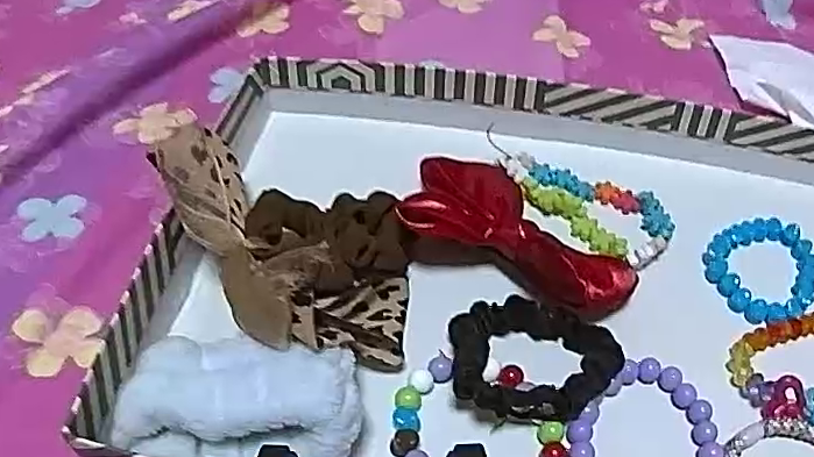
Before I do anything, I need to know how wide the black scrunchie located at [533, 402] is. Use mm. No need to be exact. around 62mm
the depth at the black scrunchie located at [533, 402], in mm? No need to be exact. around 249mm
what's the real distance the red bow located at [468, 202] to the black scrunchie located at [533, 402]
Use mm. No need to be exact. around 96mm
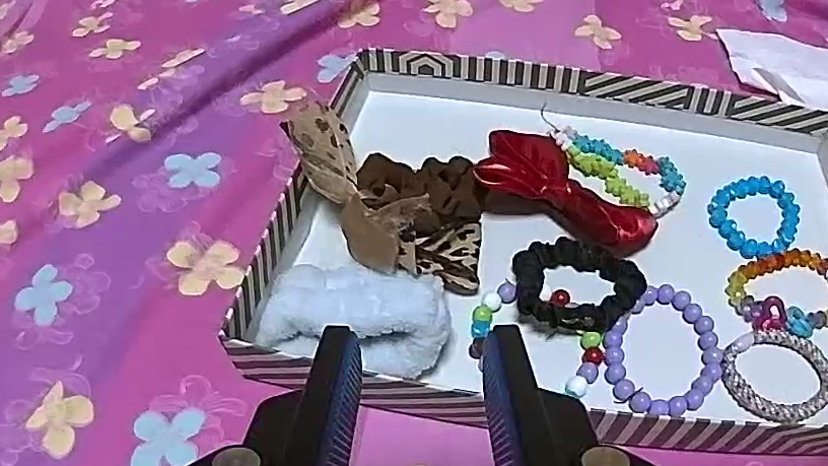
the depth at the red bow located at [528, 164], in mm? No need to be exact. around 344mm
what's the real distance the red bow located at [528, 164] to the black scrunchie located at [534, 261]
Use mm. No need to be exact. around 61mm
